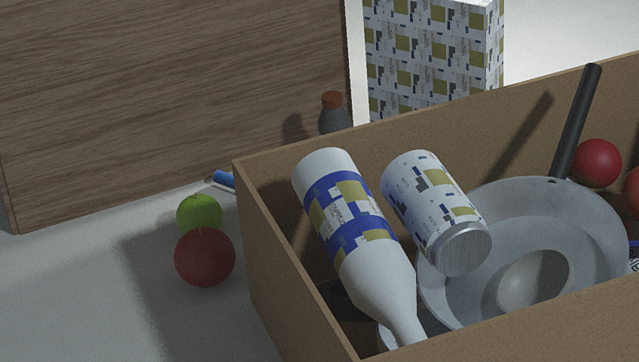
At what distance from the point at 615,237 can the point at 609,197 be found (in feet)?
1.171

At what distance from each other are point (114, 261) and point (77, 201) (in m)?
0.130

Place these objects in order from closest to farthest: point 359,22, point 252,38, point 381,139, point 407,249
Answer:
point 381,139
point 407,249
point 252,38
point 359,22

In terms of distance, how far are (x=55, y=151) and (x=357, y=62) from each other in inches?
23.53

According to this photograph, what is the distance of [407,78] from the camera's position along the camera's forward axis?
5.939 ft

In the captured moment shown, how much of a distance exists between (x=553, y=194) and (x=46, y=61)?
2.270 ft

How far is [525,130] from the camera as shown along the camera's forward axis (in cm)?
165.3

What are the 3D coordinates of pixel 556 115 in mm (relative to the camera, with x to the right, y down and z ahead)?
(311, -86, 1659)

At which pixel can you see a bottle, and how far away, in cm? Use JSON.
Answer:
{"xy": [359, 241], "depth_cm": 136.3}

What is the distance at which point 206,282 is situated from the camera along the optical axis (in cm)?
164.0

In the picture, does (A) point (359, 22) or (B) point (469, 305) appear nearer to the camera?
(B) point (469, 305)

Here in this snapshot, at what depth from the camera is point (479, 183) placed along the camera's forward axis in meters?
1.671

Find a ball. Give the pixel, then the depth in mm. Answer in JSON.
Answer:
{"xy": [596, 164], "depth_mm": 1631}

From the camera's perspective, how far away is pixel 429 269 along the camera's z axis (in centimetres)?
145.8

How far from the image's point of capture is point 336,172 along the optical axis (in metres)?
1.432

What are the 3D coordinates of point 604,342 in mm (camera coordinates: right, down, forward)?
(297, 168, 1317)

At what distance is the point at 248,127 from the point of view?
1.868 meters

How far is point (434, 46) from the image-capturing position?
5.755ft

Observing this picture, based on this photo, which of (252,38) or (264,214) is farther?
(252,38)
